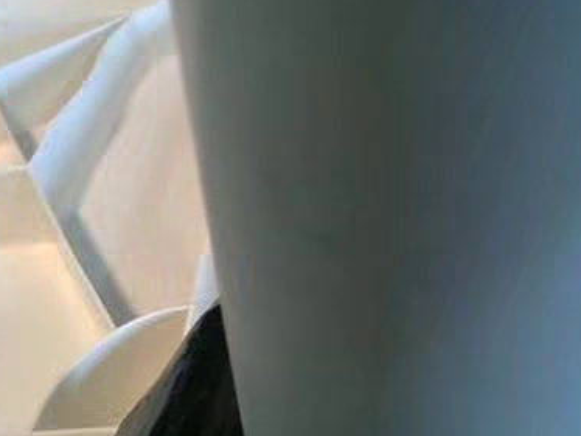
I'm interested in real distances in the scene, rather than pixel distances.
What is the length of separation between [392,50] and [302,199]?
0.57 inches

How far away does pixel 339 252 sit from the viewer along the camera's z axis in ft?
0.169

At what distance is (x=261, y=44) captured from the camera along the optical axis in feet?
0.157

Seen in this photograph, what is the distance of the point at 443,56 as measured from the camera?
0.042 metres

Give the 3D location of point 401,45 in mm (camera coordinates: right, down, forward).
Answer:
(8, -12, 42)

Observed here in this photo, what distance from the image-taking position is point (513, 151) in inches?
1.70

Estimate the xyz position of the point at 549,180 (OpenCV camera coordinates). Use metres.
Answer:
(0.019, -0.003, 0.044)

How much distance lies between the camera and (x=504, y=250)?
1.82 inches

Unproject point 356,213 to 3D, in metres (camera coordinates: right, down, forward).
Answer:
(0.005, 0.000, 0.049)

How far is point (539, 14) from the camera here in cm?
3.9

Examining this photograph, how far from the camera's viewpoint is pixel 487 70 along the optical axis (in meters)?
0.041

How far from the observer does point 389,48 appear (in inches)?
1.68

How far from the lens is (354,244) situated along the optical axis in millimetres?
50
